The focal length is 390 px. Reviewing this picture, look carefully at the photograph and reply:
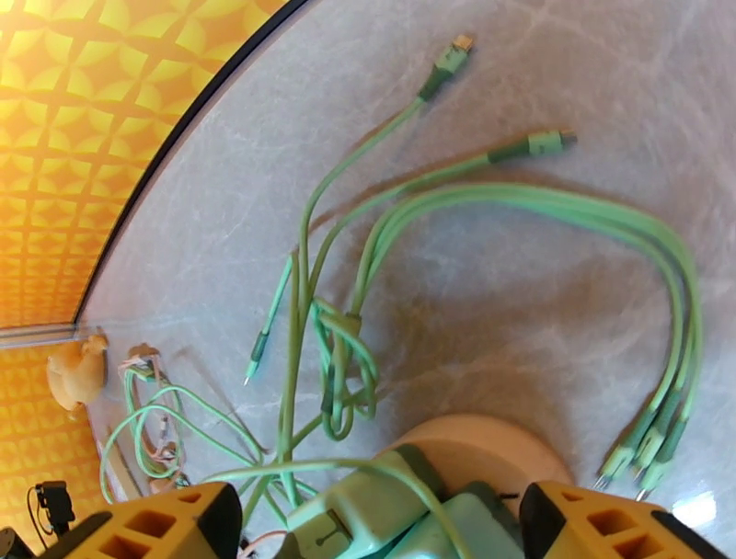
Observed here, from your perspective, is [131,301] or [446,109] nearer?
[446,109]

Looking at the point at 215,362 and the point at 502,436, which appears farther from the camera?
the point at 215,362

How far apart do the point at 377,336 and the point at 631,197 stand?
128mm

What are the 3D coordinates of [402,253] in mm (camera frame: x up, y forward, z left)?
(21, 174, -10)

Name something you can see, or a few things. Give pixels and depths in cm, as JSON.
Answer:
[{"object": "blocks", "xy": [396, 516], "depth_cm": 11.6}]

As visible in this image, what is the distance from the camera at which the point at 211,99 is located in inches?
10.50

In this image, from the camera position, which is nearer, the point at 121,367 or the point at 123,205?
the point at 121,367

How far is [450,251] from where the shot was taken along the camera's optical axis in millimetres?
161

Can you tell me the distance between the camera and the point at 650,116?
0.107m

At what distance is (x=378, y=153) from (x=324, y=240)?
52 mm

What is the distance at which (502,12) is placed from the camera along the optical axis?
0.444 feet

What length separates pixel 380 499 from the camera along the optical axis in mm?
119

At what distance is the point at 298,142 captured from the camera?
207 mm

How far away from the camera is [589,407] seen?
130mm

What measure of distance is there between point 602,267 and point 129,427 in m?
0.540

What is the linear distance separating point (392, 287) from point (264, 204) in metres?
0.103

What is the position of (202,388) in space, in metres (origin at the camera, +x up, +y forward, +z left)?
(-0.070, 0.278, 0.140)

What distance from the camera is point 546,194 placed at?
0.445ft
